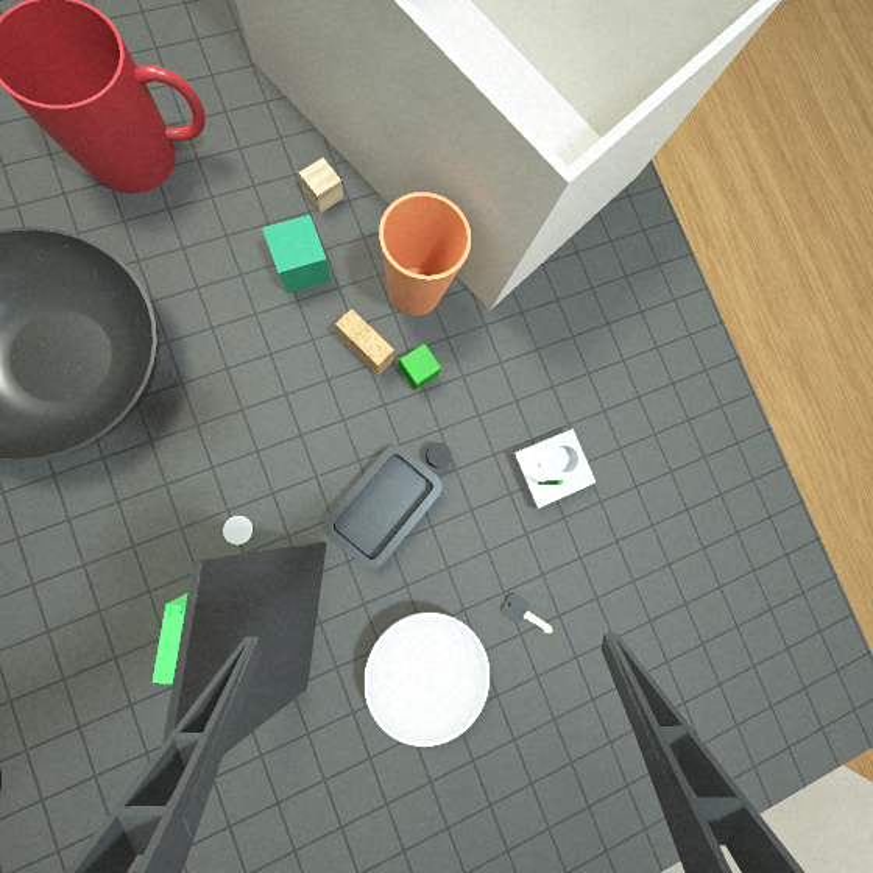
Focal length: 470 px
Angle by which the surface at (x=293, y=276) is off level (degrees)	89 deg
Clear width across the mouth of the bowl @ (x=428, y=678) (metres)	0.098 m
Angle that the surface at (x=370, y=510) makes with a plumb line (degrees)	90 deg
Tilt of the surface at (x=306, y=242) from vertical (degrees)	90 deg
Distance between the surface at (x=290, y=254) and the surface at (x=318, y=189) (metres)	0.076 m
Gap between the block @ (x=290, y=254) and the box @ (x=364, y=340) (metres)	0.046 m
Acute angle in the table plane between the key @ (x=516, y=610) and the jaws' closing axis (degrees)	33 deg
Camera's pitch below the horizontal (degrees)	80 deg
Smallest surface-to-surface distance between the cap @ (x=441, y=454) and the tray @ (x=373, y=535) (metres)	0.005 m
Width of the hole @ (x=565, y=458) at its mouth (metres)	0.026 m
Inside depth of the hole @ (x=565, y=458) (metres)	0.016 m
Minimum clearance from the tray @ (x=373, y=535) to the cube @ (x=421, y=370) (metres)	0.056 m
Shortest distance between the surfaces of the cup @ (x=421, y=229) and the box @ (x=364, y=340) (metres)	0.037 m
